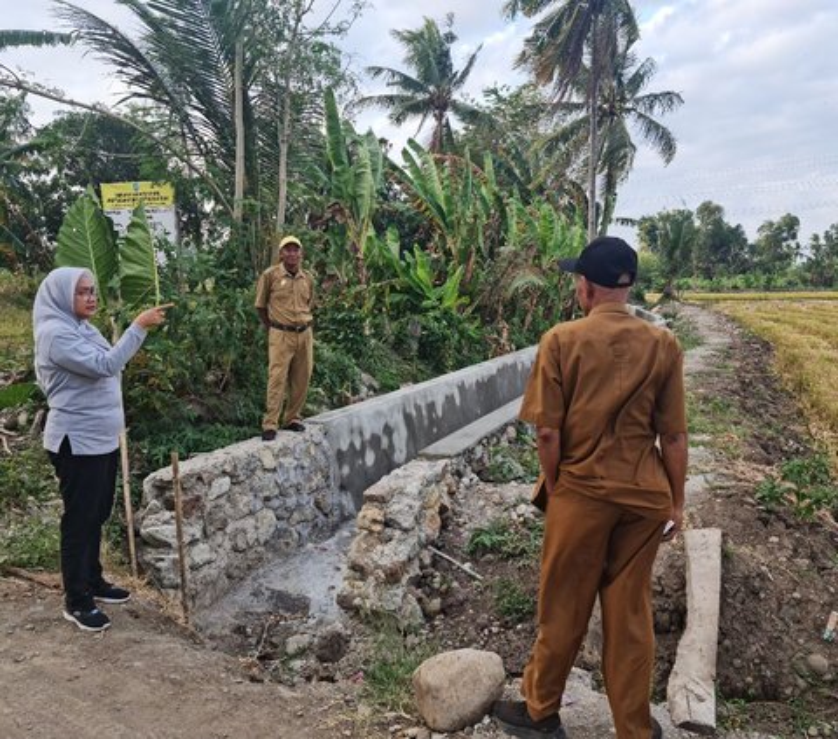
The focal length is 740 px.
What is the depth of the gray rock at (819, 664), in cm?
351.8
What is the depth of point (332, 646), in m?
4.15
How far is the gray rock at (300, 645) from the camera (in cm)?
425.8
